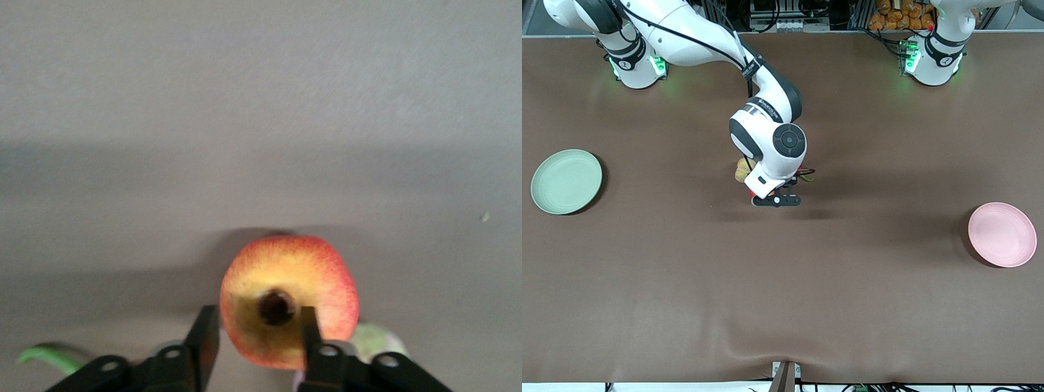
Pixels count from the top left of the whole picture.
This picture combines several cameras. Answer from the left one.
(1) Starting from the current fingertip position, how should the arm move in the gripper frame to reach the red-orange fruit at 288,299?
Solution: The gripper-frame move from the fingertips to the red-orange fruit at 288,299 is 1.5 cm right, 1.1 cm up and 0.1 cm forward.
